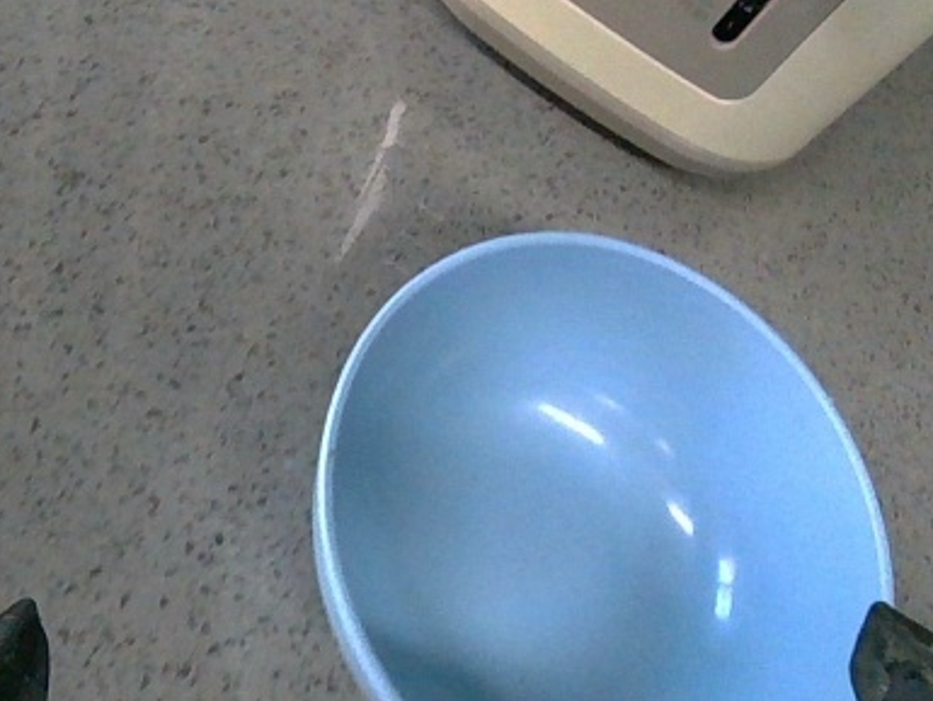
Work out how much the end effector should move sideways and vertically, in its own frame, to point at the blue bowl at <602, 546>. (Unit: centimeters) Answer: It's 5.6 centimeters right and 8.1 centimeters down in the gripper's frame.
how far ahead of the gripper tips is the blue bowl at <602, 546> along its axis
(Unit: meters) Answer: About 0.125 meters along the axis.
